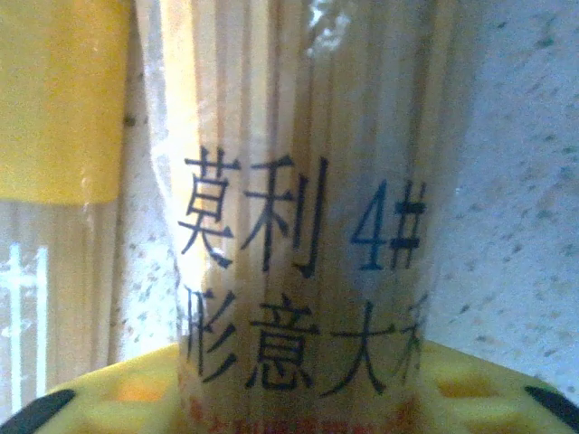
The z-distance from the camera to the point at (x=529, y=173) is 77 mm.
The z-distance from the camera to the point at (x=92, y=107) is 81 mm.
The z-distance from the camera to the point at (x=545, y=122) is 74 mm.
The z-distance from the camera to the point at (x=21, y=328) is 86 mm.
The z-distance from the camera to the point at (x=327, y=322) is 53 mm.
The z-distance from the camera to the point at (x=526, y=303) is 83 mm.
